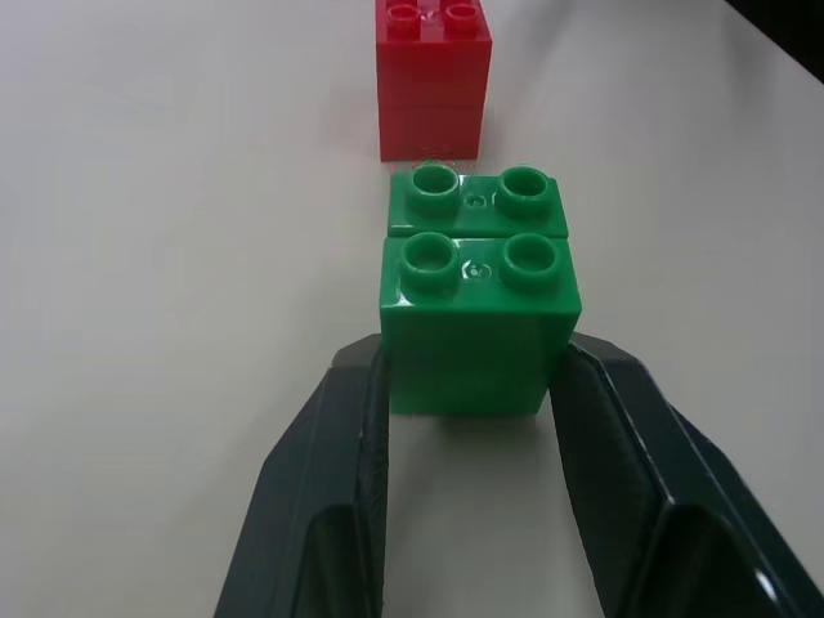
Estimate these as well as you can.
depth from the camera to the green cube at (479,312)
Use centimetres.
8.0

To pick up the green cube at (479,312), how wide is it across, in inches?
1.2

